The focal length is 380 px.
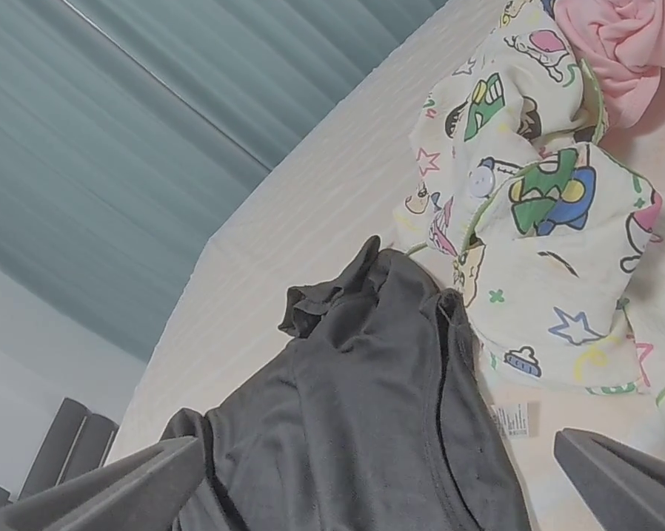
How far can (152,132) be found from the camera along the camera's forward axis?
1.594m

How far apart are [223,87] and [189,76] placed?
151 millimetres

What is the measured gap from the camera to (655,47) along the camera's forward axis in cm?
16.8

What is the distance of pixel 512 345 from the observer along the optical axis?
0.168m

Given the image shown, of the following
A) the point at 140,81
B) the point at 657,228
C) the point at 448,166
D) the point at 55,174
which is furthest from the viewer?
the point at 55,174

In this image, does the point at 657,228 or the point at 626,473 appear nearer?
the point at 626,473

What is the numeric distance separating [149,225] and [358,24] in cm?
137.7

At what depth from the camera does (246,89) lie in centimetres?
149.5

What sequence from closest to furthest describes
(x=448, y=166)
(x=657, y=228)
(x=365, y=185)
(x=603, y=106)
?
(x=657, y=228), (x=603, y=106), (x=448, y=166), (x=365, y=185)

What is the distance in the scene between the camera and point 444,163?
30.9cm

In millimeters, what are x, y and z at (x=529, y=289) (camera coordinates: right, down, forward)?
(92, 12, 166)

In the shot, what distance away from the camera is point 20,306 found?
6.564 feet

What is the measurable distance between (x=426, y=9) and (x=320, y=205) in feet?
3.829

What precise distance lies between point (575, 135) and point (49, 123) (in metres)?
2.103

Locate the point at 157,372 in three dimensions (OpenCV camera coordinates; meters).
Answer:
(-0.437, 0.266, 0.903)

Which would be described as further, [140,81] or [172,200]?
[172,200]

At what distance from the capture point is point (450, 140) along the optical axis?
31.2 centimetres

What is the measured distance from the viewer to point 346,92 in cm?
149.8

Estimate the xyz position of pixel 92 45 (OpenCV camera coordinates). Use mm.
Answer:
(-1046, -920, 1353)

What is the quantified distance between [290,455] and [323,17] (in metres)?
1.519

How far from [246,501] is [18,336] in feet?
7.880

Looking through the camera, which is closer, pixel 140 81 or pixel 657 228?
pixel 657 228

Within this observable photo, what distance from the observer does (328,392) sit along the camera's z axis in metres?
0.311
